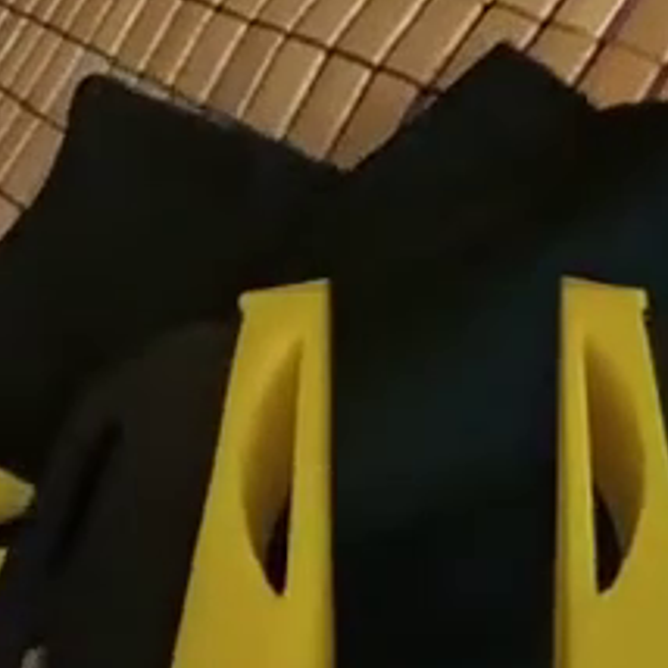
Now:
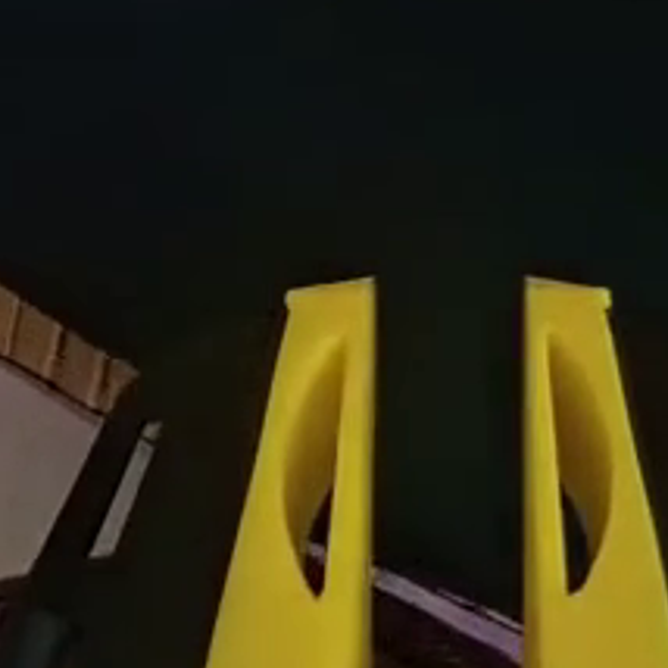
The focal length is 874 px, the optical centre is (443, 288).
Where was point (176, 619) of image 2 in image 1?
on the gripper
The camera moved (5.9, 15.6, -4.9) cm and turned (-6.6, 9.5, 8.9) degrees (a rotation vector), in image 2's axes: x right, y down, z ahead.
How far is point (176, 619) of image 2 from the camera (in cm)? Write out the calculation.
Same point in image 1: it moves with the camera, so can't triangulate
Depth by eye ≈ 7.2 cm
